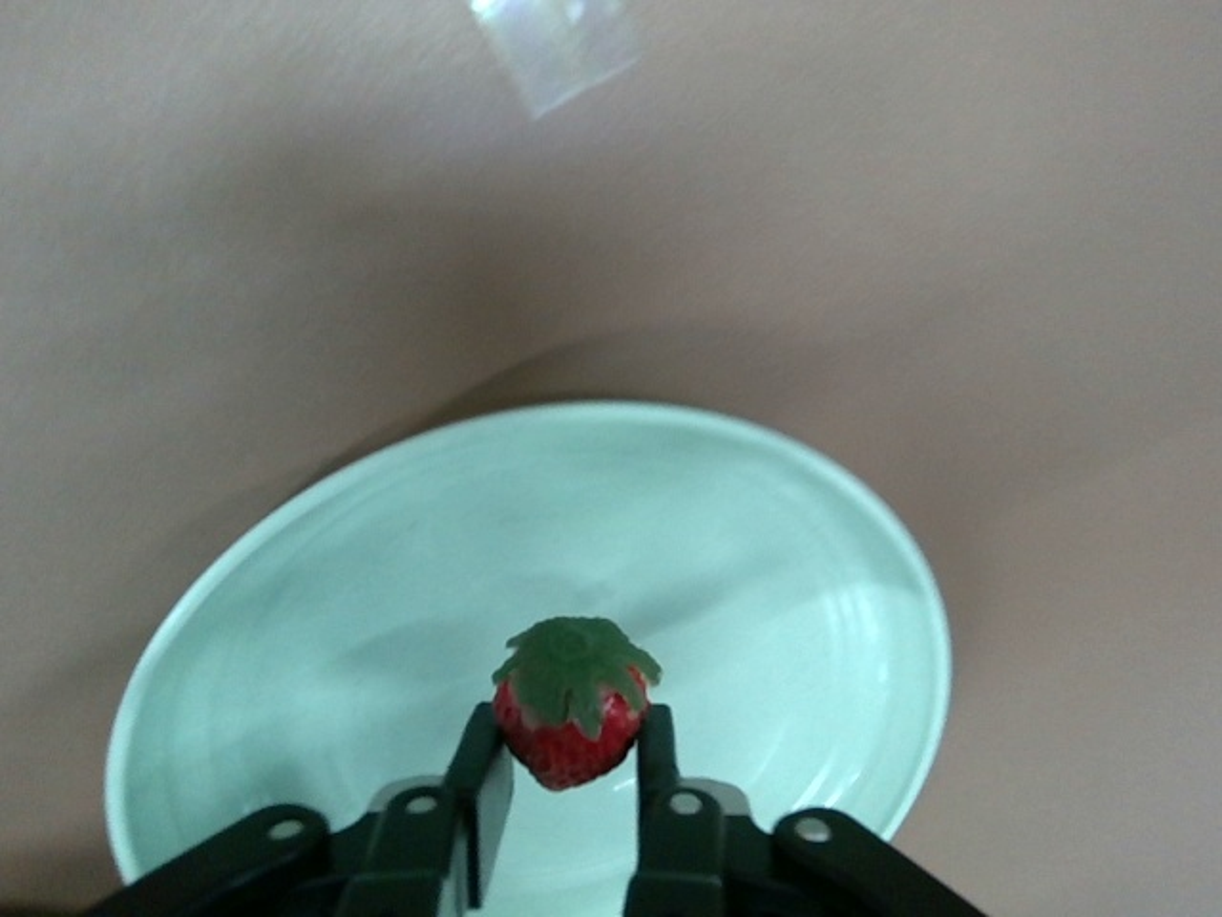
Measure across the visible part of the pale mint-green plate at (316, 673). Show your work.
Actual span ≈ 17.4 cm
Edges: (146, 653), (942, 607)
Span in pixels = √((942 − 146)² + (653 − 607)²) = 797 px
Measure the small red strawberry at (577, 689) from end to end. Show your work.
Actual span ≈ 3.3 cm
Edges: (510, 749), (630, 643)
Span in pixels = √((630 − 510)² + (749 − 643)²) = 160 px
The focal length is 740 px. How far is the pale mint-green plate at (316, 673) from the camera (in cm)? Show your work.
Depth = focal length × actual span ÷ span in pixels = 740 × 17.4 ÷ 797 = 16.2 cm
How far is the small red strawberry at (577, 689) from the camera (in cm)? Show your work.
Depth = focal length × actual span ÷ span in pixels = 740 × 3.3 ÷ 160 = 15.3 cm
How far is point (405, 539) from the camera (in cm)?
16.6
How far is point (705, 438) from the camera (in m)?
0.15
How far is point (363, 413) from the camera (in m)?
0.16
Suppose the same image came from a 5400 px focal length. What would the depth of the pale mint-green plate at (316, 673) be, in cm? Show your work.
Depth = focal length × actual span ÷ span in pixels = 5400 × 17.4 ÷ 797 = 117.9 cm
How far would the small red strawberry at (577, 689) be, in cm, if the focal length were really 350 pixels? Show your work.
Depth = focal length × actual span ÷ span in pixels = 350 × 3.3 ÷ 160 = 7.2 cm
